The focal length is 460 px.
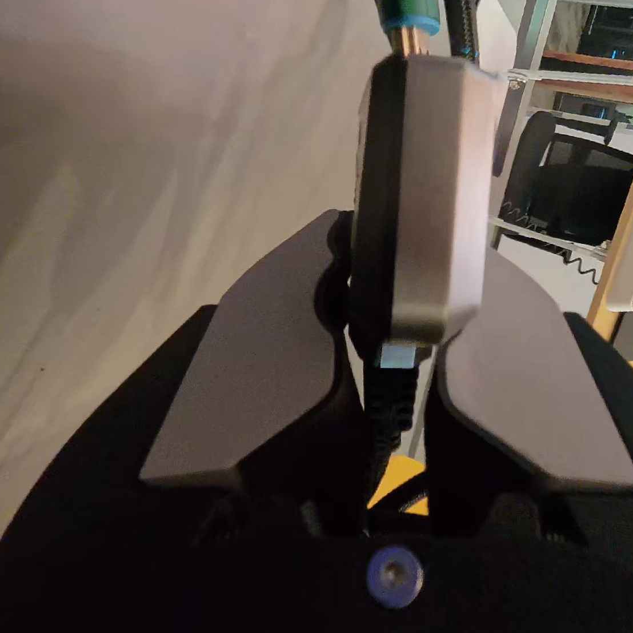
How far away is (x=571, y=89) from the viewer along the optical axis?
2332mm

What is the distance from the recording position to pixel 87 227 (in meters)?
0.136

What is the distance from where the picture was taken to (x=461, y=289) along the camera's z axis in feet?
0.197

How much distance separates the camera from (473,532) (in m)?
0.075

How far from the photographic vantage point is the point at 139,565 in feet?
0.201

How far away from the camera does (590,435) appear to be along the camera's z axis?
65 millimetres

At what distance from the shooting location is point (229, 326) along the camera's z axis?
9.2 cm

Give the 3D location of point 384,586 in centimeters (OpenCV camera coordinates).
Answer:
(0.8, 2.9, 5.4)

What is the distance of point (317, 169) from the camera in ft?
0.703

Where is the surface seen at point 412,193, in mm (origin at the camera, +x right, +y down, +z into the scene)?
(13, -16, 56)

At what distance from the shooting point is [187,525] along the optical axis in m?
0.064

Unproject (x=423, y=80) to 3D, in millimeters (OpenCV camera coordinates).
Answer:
(14, -30, 53)
